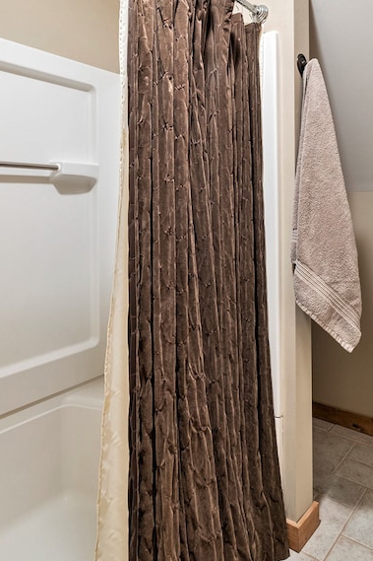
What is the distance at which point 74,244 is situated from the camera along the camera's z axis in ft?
5.88

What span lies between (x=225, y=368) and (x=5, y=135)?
107cm

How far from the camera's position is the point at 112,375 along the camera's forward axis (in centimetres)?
102

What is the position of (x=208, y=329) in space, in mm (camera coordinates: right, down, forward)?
(63, 125, 1223)

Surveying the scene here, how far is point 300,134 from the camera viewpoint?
1.44 m

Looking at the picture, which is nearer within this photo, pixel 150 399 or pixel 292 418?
pixel 150 399

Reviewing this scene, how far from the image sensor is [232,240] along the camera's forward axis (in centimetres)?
127

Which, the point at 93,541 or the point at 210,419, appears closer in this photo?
the point at 210,419

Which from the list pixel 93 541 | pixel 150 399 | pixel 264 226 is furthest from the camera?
pixel 93 541

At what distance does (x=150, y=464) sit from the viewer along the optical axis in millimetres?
1099

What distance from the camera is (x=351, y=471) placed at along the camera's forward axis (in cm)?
207

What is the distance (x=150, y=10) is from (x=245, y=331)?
3.08 ft

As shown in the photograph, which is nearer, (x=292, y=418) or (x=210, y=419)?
(x=210, y=419)

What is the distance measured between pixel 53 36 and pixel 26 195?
0.83 metres

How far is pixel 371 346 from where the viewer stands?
7.59 feet

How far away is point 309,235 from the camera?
143cm

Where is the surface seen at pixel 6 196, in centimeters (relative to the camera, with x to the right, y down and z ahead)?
(-62, -30, 156)

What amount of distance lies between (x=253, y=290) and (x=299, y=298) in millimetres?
191

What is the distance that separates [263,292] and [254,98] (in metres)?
0.64

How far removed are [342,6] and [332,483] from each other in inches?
77.4

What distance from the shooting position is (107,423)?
3.40 ft

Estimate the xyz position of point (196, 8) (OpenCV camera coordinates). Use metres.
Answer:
(0.02, -0.75, 1.10)

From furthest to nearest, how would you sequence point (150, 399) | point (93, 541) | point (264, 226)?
point (93, 541) > point (264, 226) > point (150, 399)
